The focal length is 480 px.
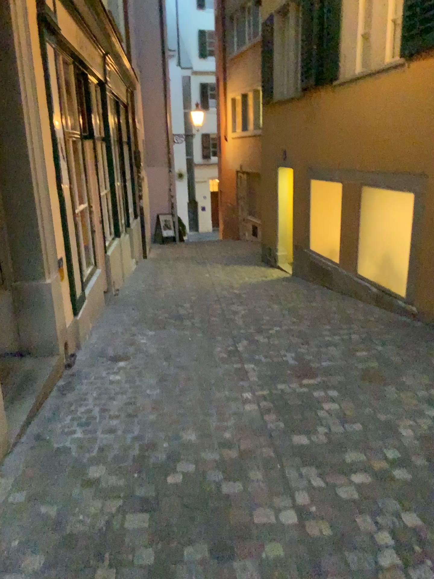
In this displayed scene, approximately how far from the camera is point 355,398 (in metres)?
3.19

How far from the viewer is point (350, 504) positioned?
6.86 ft

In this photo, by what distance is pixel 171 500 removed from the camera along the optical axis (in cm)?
210

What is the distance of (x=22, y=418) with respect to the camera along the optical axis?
2840 mm

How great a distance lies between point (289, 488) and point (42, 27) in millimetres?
3653

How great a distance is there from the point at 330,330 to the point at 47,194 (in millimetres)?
2817

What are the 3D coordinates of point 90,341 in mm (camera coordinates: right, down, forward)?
(-1159, 538, 4414)

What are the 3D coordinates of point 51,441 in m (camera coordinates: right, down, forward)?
(-0.89, 0.86, 2.61)

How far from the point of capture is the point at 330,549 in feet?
6.05

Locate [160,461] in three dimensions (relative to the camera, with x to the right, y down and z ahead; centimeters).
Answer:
(-28, 89, 240)

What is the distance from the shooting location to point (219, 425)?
2.77 meters

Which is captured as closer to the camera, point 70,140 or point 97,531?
point 97,531

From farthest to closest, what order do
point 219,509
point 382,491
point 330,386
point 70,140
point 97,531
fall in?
point 70,140, point 330,386, point 382,491, point 219,509, point 97,531

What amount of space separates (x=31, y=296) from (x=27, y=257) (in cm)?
29

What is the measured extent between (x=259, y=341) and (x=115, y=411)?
1775mm

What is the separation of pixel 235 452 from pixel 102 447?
711mm

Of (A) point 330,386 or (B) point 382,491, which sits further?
(A) point 330,386

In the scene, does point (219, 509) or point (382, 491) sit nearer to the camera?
point (219, 509)

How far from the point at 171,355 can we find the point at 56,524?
2.20m

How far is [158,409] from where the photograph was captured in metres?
3.02

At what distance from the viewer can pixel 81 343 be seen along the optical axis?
438cm

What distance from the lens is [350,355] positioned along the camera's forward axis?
13.1 ft

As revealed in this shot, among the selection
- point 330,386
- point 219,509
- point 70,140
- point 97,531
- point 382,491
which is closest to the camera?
point 97,531
